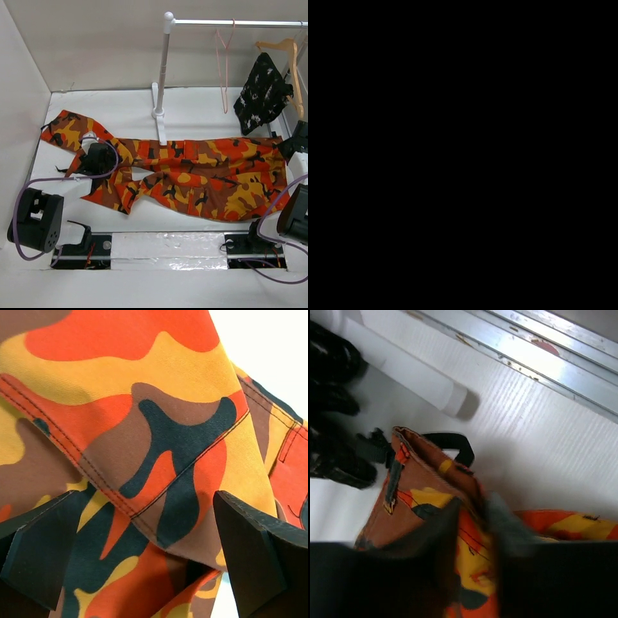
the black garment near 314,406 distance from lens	23.0 centimeters
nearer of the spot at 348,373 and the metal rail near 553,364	the metal rail near 553,364
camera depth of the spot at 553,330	21.2 centimeters
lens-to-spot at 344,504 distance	32.9 centimeters
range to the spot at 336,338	22.6 centimeters
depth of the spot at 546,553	3.2 centimeters
